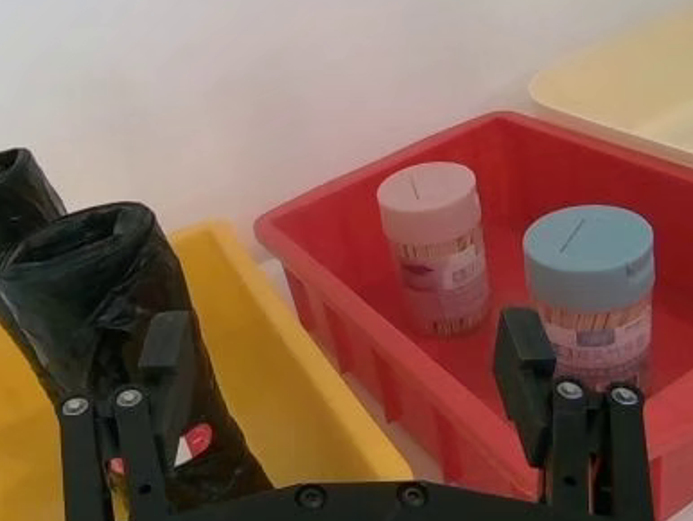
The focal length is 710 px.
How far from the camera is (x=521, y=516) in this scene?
114 millimetres

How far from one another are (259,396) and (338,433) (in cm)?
12.5

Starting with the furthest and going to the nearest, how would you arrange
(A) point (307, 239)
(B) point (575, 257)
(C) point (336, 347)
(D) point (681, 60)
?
1. (D) point (681, 60)
2. (A) point (307, 239)
3. (C) point (336, 347)
4. (B) point (575, 257)

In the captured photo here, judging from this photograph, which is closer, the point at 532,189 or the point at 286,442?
the point at 286,442

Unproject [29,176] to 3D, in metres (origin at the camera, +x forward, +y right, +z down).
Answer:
(0.276, -0.126, -0.033)

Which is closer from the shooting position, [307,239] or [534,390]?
[534,390]

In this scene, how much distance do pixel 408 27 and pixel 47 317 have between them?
34.6cm

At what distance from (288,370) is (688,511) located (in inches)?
6.81

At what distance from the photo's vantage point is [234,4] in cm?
41.6

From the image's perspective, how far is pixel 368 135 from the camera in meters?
0.490

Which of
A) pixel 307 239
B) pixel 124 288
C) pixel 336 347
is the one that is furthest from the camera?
pixel 307 239

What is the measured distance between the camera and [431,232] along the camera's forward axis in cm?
36.2

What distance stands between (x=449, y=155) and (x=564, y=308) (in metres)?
0.177

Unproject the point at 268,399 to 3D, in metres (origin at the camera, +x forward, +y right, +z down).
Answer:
(0.371, -0.041, 0.073)

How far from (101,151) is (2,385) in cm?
15.2

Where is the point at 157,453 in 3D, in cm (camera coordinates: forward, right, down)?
(14.0, -3.8, 3.9)

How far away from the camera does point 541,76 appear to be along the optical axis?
1.580 feet

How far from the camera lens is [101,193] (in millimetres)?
425

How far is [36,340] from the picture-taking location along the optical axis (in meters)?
0.200

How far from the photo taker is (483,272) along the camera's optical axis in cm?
39.5

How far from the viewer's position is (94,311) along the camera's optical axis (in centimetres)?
19.0

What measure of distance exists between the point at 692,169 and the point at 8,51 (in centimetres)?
35.9

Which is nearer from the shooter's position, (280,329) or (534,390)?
(534,390)
